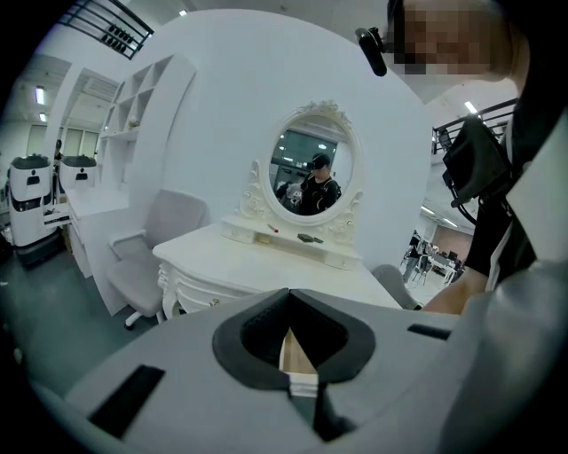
pixel (x=397, y=199) / pixel (x=163, y=260) distance (centimeters)	120.1
pixel (x=397, y=199) distance from lens (centimeters)	68.6
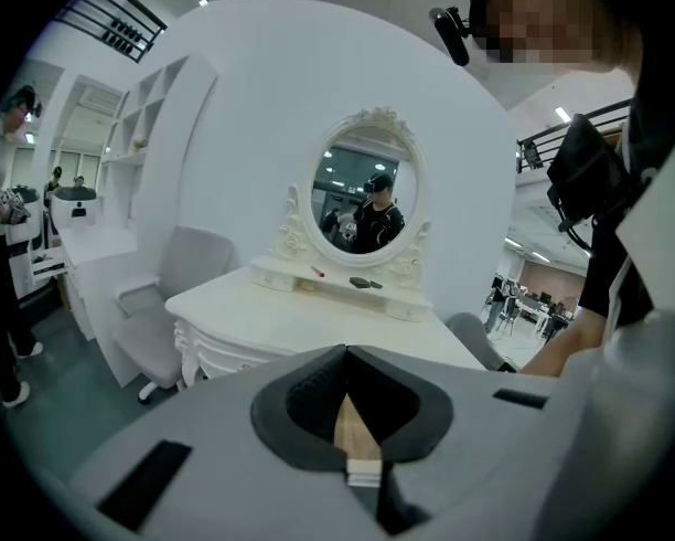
pixel (x=441, y=182) / pixel (x=386, y=163) distance (centimeters)	26.4
pixel (x=480, y=326) distance from lens (centimeters)	72.4
